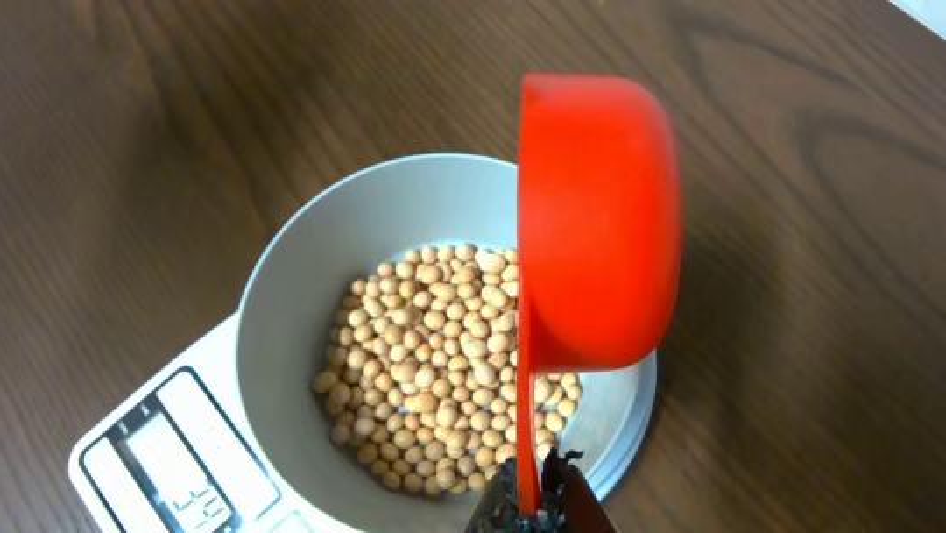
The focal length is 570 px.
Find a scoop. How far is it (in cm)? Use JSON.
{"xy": [598, 155], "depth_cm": 9.9}
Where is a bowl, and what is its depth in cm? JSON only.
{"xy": [433, 198], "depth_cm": 20.0}
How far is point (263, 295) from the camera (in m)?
0.174
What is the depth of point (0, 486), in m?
0.230
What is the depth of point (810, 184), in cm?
28.4
